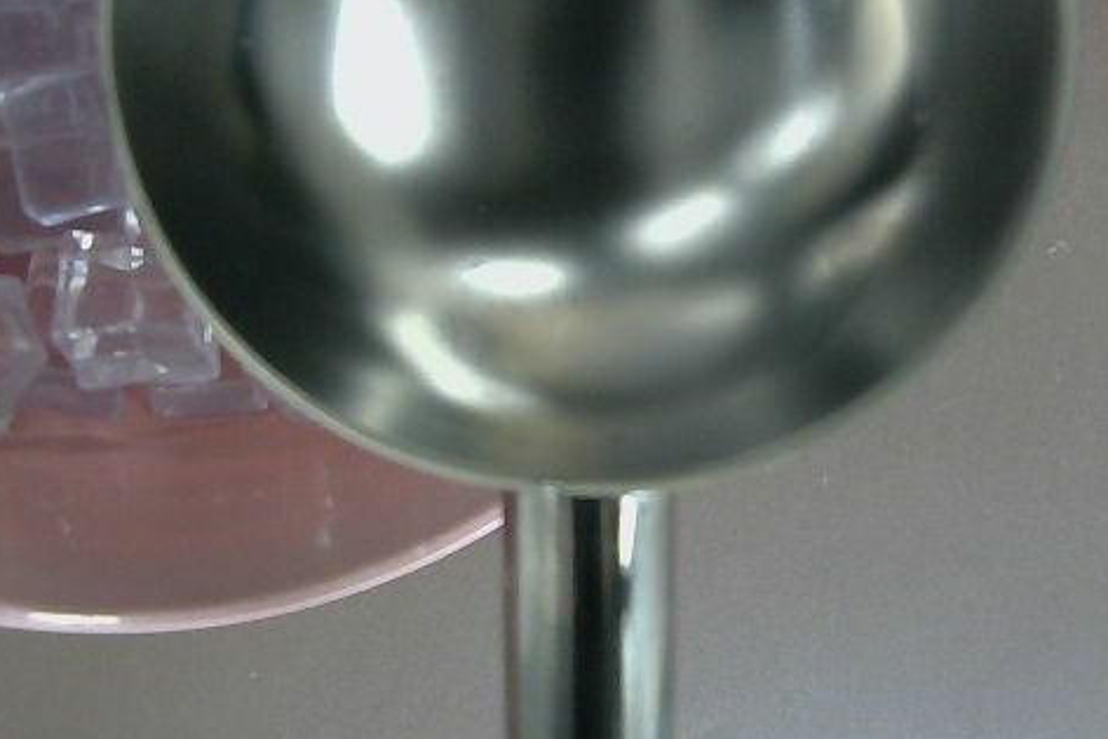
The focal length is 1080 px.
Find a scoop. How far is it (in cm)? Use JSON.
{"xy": [585, 106], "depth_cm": 13.7}
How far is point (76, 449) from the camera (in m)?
0.190
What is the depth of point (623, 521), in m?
0.103
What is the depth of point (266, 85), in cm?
12.6
